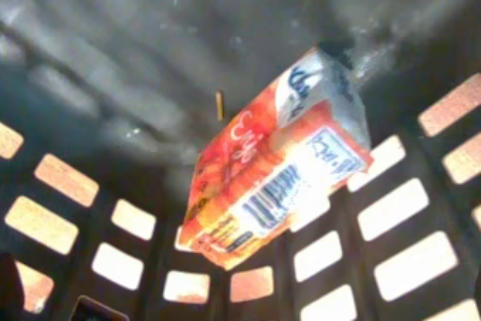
Measured along its longest side, the packet is about three inches.
